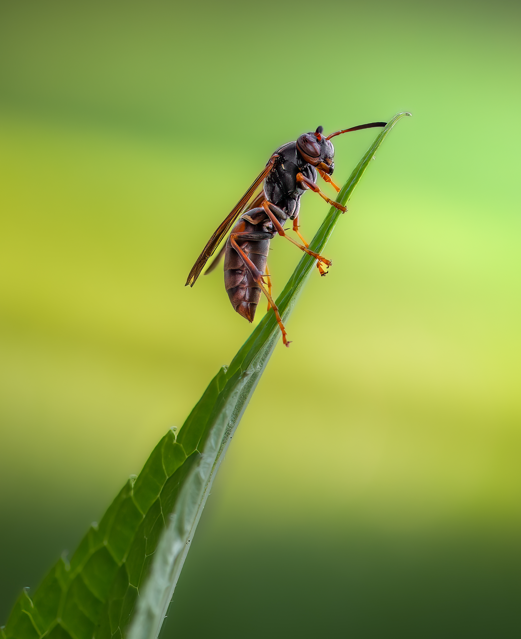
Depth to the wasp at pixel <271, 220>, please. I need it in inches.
Depth: 3.1 in.
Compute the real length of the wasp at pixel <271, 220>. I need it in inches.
About 0.7 in, I think.
